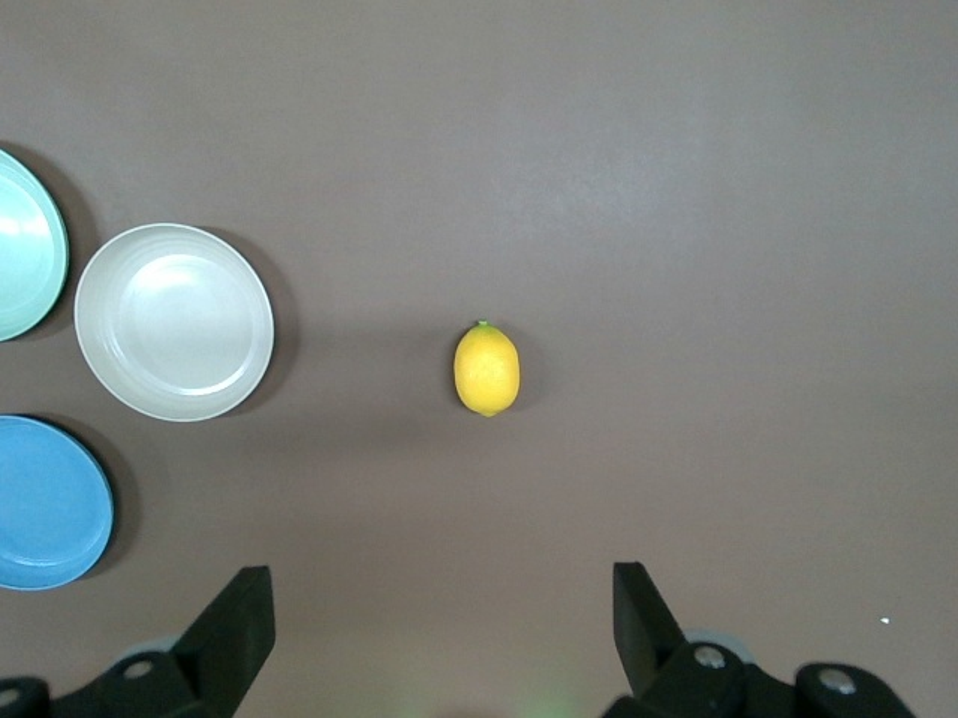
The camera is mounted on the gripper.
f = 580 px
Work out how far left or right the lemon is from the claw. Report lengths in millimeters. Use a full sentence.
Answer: The side-to-side move that centers the gripper on the lemon is 19 millimeters to the right.
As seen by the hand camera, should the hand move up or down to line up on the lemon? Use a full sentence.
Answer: In the wrist camera frame, the gripper points at the lemon by going up.
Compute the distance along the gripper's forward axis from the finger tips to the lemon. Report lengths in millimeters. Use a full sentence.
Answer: The remaining forward travel before the fingers are even with the lemon is 380 millimeters.
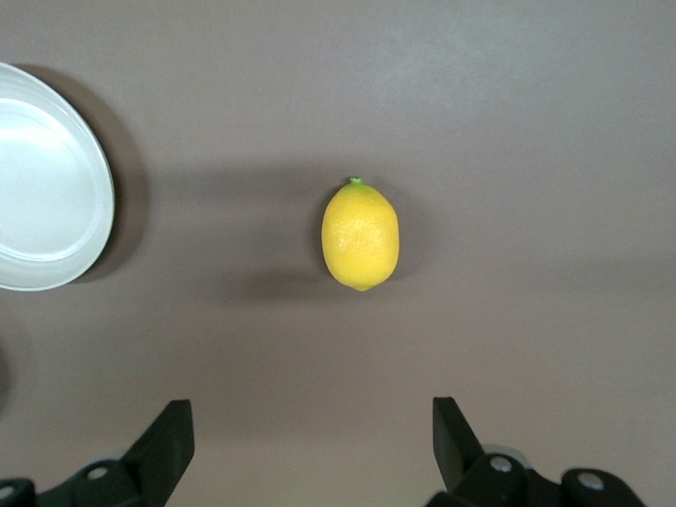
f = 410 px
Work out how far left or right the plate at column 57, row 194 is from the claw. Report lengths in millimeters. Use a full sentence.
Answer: The side-to-side move that centers the gripper on the plate is 246 millimeters to the left.
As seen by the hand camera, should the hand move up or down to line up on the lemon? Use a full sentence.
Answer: In the wrist camera frame, the gripper points at the lemon by going up.
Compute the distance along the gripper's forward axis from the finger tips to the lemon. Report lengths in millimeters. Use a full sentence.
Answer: The remaining forward travel before the fingers are even with the lemon is 153 millimeters.
